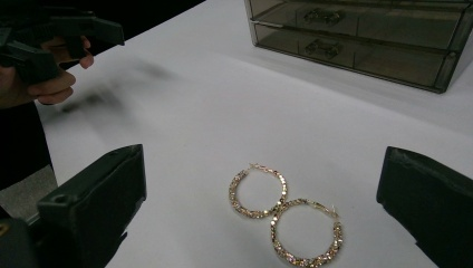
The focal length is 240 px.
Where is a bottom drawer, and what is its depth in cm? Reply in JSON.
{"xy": [413, 66], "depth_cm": 20.6}
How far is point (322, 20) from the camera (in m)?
0.24
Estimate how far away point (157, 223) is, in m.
0.18
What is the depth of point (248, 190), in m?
0.18
